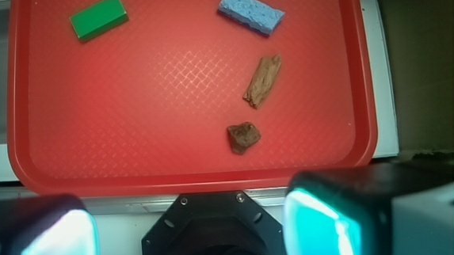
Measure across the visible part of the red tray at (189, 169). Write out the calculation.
Actual size ≈ 41.3 cm
Opposite edges: (9, 71), (366, 53)
Size in the image = √((366 − 9)² + (71 − 53)²) = 357 px
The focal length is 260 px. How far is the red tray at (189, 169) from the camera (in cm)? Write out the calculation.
Depth = focal length × actual size ÷ size in the image = 260 × 41.3 ÷ 357 = 30.1 cm
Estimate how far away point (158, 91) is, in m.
0.298
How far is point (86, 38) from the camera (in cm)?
29.7
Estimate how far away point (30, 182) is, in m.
0.276
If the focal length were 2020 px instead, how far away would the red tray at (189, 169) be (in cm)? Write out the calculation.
Depth = focal length × actual size ÷ size in the image = 2020 × 41.3 ÷ 357 = 233.7 cm
